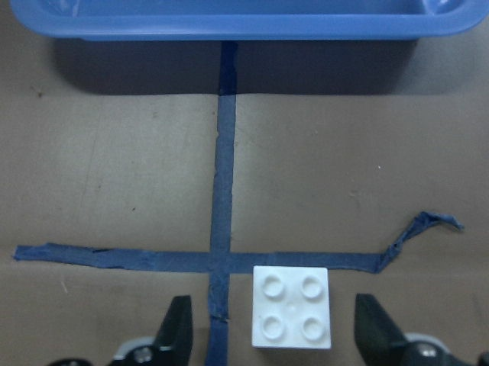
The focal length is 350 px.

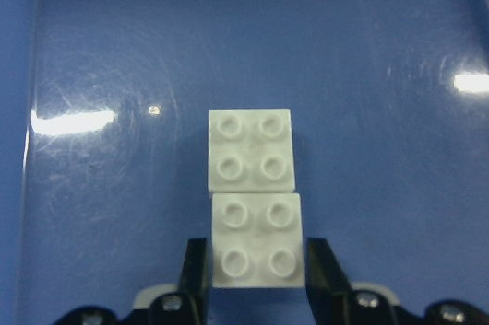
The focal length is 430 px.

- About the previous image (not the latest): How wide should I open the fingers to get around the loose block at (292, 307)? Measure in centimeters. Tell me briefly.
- Best guess: 3.2 centimetres.
